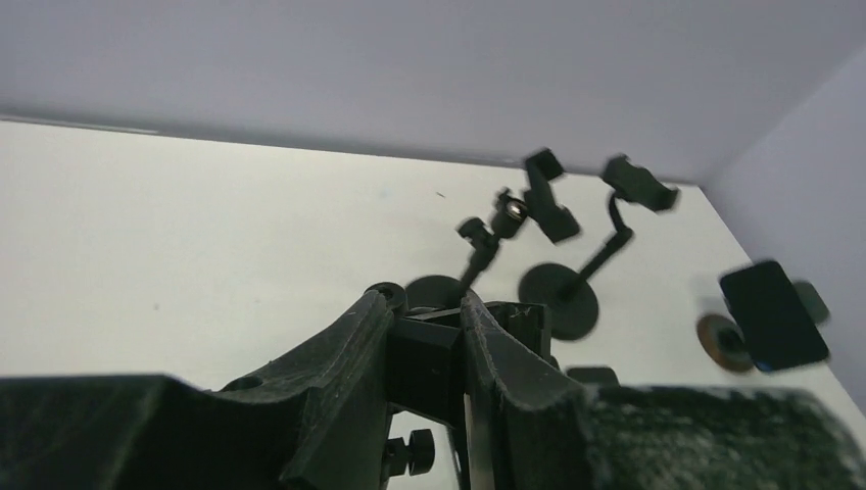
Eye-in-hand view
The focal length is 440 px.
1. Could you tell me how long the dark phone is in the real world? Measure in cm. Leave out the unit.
13.7
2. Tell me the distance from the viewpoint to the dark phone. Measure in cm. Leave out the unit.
53.1
